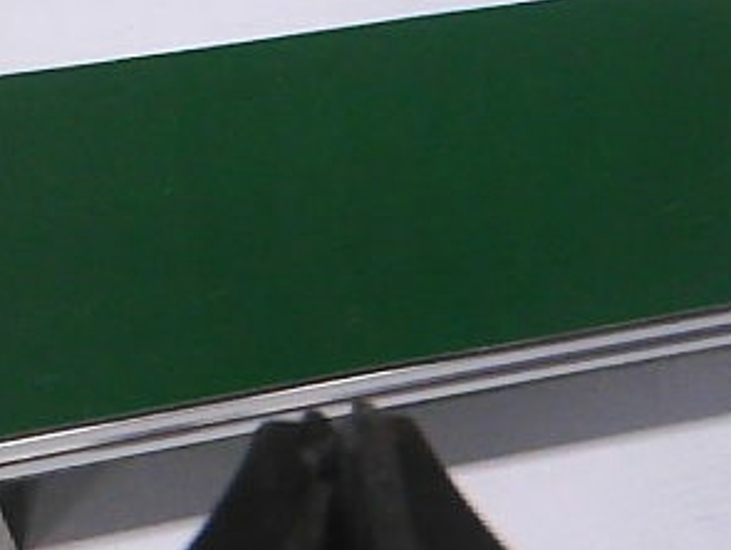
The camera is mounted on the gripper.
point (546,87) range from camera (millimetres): 434
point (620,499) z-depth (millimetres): 417
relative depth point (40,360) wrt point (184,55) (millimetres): -79
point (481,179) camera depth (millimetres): 407
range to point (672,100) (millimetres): 432
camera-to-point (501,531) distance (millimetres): 408
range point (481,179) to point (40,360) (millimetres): 154
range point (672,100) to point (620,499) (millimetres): 140
